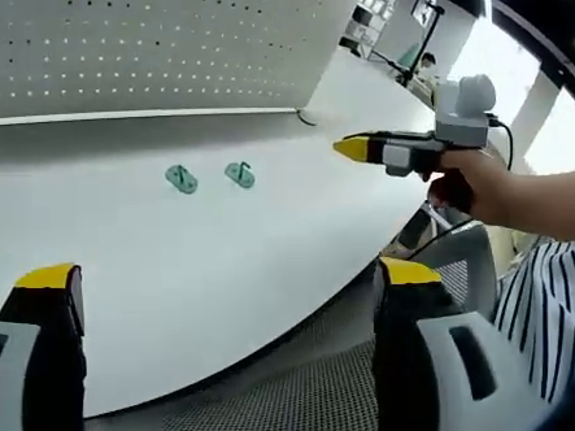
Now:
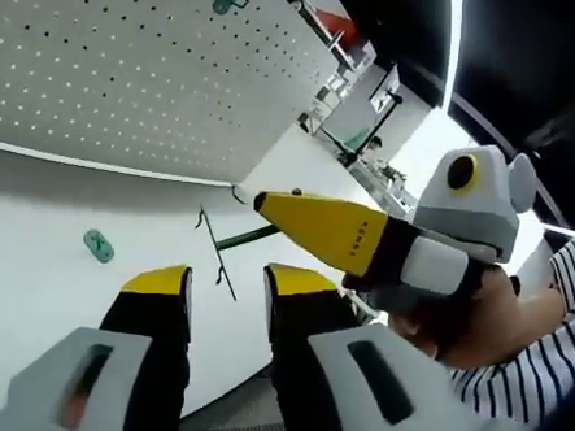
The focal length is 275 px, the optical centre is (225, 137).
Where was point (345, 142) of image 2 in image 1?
[398, 60]
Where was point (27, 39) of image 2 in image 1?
[73, 13]
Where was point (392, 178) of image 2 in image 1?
hidden
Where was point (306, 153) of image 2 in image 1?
[363, 76]
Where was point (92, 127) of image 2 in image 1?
[153, 76]
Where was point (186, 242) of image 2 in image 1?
[262, 164]
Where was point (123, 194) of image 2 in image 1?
[195, 132]
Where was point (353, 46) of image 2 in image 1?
out of view
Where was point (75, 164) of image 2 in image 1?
[144, 115]
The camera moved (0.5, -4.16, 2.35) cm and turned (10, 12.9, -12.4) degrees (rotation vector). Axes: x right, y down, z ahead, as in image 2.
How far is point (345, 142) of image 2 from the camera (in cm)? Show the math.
Same point in image 1: (398, 60)
Lens distortion: too large to triangulate
Depth by eye ≈ 222.7 cm
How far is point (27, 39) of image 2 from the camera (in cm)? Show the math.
Same point in image 1: (73, 13)
Lens distortion: too large to triangulate
Depth by eye ≈ 23.4 cm
